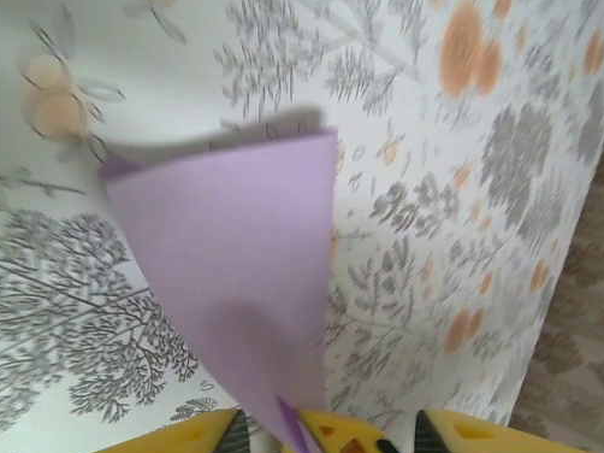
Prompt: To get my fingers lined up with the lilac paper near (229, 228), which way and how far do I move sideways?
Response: 3.4 cm left.

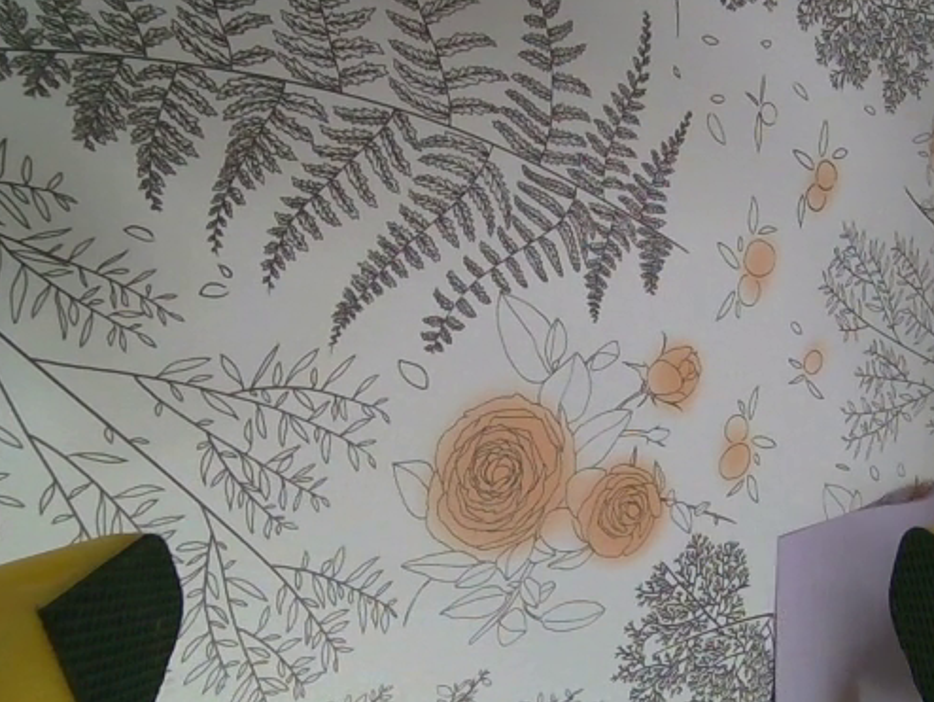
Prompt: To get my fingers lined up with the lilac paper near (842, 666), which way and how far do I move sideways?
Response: 11.4 cm right.

